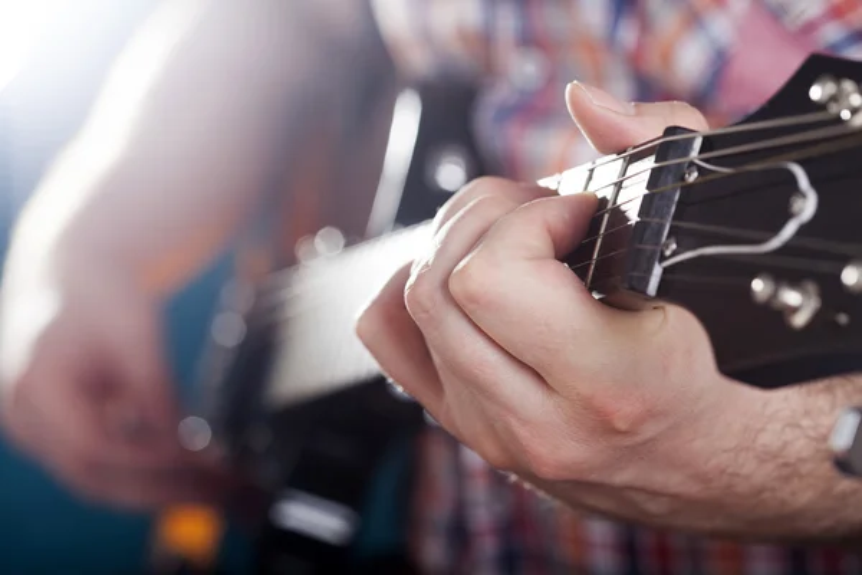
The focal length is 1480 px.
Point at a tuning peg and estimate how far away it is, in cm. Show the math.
Position in the image: (788, 299)
Opposite edges: (752, 283), (818, 309)
Span in the image = √((818 - 752)² + (309 - 283)²) = 71 px
Actual span ≈ 3.0 cm
Distance from the camera = focal length · actual span / span in the image = 1480 · 3.0 / 71 = 62.5 cm
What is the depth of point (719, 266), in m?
0.640
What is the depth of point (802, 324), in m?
0.627
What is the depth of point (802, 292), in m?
0.623
